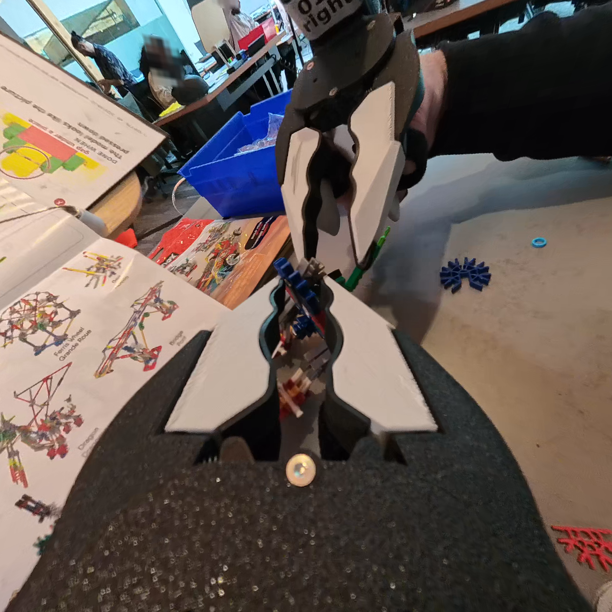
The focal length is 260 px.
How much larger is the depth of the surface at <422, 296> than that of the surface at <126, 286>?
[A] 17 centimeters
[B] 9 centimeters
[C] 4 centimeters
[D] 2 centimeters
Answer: B
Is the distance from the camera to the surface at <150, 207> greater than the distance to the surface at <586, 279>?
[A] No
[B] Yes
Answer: B
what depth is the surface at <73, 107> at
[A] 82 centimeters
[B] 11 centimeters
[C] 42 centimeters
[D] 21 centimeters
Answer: D
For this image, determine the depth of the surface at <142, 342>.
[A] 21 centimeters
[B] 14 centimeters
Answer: B
